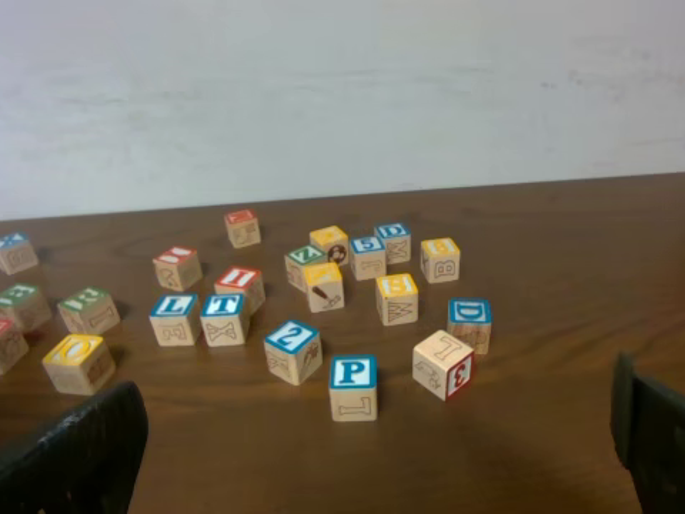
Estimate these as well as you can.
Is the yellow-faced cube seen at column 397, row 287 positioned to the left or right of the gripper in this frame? right
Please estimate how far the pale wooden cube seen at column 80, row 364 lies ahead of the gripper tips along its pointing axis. about 7.1 inches
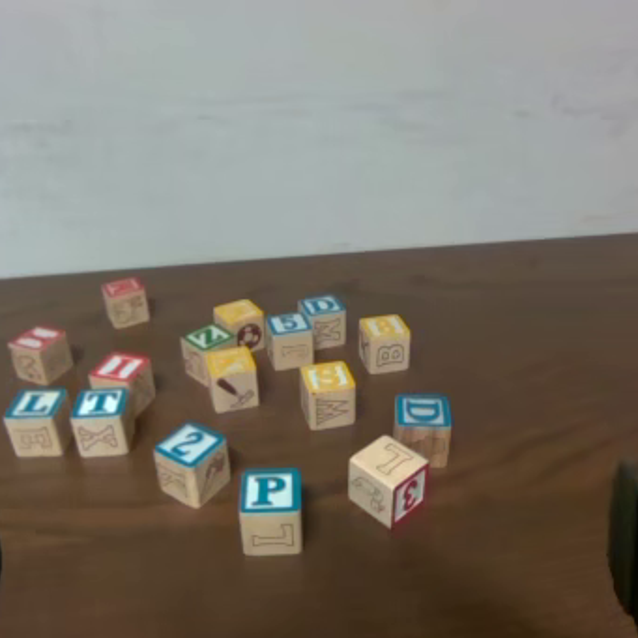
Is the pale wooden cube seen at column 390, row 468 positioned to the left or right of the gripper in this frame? right
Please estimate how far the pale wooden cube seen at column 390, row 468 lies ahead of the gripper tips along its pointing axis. about 7.2 inches
